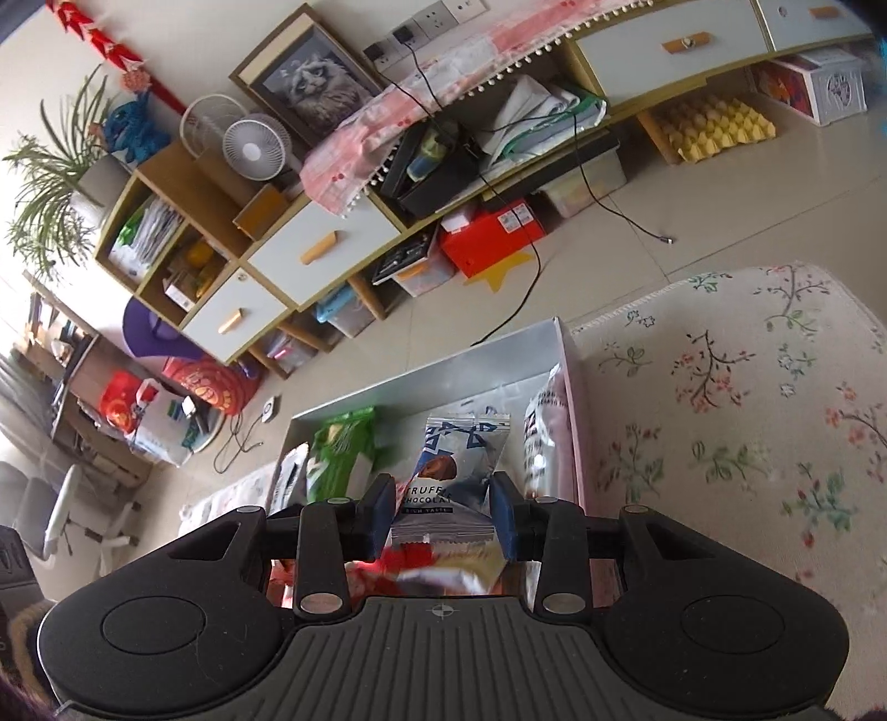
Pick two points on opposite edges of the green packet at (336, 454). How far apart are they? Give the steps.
Actual span: about 5.1 cm
Endpoints: (309, 454), (375, 454)
Span in pixels = 375 - 309 = 66 px
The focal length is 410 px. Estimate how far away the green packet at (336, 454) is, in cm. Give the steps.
Depth = focal length * actual span / span in pixels = 410 * 5.1 / 66 = 31.7 cm
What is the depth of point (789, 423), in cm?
15.6
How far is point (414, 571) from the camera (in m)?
0.20
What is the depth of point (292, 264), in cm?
95.8
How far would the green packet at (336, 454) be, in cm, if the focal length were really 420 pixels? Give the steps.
Depth = focal length * actual span / span in pixels = 420 * 5.1 / 66 = 32.5 cm
